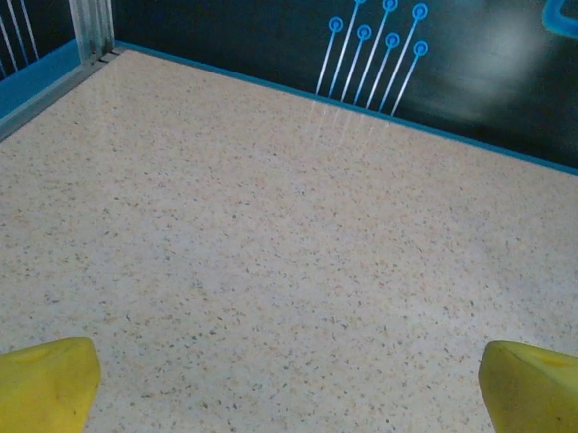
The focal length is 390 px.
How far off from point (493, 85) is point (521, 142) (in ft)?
0.329

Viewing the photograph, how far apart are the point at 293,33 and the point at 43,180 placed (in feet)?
1.159

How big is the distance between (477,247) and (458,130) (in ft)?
0.808

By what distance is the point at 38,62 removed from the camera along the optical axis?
0.463 meters

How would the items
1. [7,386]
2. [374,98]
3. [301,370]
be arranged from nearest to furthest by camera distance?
[7,386], [301,370], [374,98]

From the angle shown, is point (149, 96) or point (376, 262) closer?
point (376, 262)

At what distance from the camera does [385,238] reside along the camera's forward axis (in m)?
0.356

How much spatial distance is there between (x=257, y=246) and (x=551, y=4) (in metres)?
0.436

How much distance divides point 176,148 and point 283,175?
4.34 inches

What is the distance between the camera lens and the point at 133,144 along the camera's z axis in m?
0.378

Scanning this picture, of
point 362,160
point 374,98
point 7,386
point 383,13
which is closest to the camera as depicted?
point 7,386

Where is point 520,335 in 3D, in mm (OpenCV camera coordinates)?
(185, 95, 309)

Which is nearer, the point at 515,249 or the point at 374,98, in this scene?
the point at 515,249

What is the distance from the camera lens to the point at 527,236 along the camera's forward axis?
15.85 inches

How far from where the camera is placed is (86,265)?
0.273 metres

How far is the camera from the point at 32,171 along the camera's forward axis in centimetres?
32.6

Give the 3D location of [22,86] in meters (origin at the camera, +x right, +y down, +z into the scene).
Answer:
(-0.310, -0.151, 0.441)

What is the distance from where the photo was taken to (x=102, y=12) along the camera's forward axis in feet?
1.704

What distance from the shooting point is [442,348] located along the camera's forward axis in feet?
0.937

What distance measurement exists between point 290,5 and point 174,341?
1.403ft

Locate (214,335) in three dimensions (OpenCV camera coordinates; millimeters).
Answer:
(-50, 79, 256)

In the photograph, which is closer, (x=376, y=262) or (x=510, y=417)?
(x=510, y=417)

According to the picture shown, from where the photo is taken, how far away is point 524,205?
443 mm
